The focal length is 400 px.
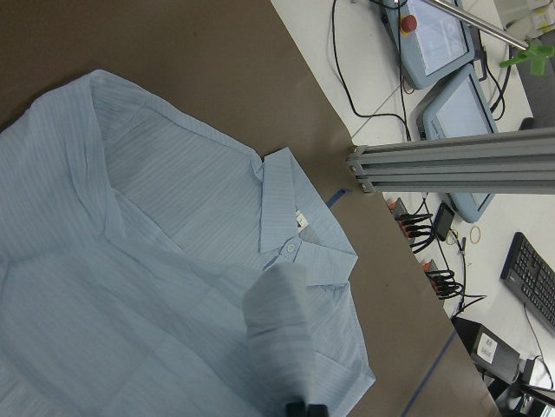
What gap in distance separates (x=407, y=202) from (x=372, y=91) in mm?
227

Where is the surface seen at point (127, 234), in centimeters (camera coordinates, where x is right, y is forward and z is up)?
(-15.3, 41.1, -2.4)

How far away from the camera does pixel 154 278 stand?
1.388 feet

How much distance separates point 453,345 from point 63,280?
690 millimetres

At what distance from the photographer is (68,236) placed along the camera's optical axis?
37.9 cm

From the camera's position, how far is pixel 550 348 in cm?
125.7

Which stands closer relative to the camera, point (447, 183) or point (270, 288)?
point (270, 288)

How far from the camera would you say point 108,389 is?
0.389 metres

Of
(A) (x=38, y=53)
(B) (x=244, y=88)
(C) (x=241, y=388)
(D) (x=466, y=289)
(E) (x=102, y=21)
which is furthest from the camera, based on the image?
(D) (x=466, y=289)

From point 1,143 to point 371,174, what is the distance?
1.403 ft

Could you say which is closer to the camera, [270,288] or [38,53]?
[270,288]

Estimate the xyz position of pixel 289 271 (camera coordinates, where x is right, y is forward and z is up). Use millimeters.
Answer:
(6, 201, -30)

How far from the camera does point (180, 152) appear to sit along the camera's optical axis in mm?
440

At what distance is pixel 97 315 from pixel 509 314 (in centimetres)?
108.4

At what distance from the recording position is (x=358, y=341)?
2.015 feet

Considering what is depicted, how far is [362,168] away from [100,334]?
0.385 metres

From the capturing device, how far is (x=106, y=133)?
395mm

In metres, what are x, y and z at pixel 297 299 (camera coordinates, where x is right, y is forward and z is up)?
(0.009, 0.186, -0.041)

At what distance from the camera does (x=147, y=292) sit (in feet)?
1.368

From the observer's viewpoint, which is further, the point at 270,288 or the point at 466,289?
the point at 466,289

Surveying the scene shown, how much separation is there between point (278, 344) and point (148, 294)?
0.278 metres

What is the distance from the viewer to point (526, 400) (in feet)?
3.472

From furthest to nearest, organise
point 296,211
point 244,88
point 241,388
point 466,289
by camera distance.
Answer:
point 466,289 → point 296,211 → point 244,88 → point 241,388
